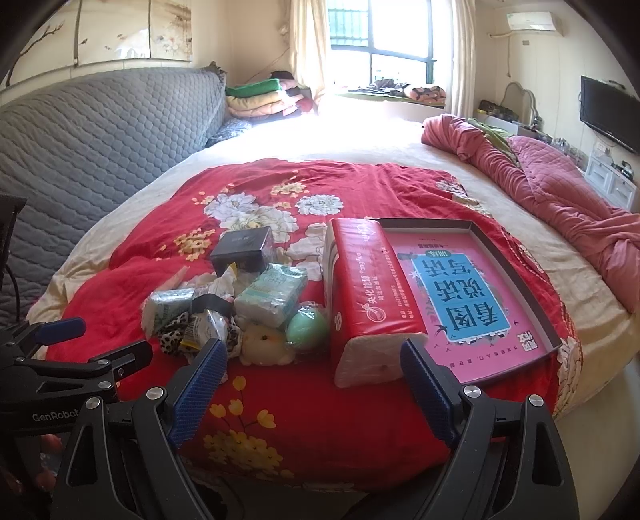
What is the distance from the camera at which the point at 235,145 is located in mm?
1060

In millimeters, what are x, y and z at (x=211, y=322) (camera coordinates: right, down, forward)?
(-100, 47, 220)

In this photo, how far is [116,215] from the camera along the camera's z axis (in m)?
0.563

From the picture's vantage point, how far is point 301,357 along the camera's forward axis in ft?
0.814

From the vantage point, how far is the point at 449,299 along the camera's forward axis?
306 mm

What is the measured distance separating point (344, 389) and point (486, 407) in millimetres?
187

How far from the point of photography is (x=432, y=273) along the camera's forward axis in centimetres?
34.7

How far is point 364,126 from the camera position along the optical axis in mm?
1406

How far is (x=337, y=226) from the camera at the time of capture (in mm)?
293

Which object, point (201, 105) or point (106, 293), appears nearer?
point (106, 293)

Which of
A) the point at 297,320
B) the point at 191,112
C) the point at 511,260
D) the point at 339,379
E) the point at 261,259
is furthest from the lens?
the point at 191,112

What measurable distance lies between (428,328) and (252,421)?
0.741ft

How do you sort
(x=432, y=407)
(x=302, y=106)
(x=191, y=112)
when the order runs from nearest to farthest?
(x=432, y=407) → (x=191, y=112) → (x=302, y=106)

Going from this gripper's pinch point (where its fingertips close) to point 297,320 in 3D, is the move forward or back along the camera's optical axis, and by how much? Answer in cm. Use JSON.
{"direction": "forward", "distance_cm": 11.4}

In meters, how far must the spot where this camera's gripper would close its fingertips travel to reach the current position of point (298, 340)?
0.105

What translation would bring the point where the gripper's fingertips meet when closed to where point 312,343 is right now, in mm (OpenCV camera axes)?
(-4, 31, 106)

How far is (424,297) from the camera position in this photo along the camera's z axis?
313 mm

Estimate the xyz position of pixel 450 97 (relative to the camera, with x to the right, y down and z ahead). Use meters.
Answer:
(1.658, -2.158, 2.109)

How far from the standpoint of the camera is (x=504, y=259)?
0.329m

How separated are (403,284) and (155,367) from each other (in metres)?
0.296

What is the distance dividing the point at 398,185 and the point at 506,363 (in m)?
0.500

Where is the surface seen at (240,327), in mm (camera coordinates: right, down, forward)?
(-84, 60, 263)

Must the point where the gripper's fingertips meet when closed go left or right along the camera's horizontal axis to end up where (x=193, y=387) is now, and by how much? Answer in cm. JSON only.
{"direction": "left", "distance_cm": 4.8}

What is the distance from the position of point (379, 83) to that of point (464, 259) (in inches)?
136.57

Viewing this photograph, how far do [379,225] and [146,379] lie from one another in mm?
349

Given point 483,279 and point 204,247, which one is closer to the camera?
point 483,279

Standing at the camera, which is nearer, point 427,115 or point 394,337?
point 394,337
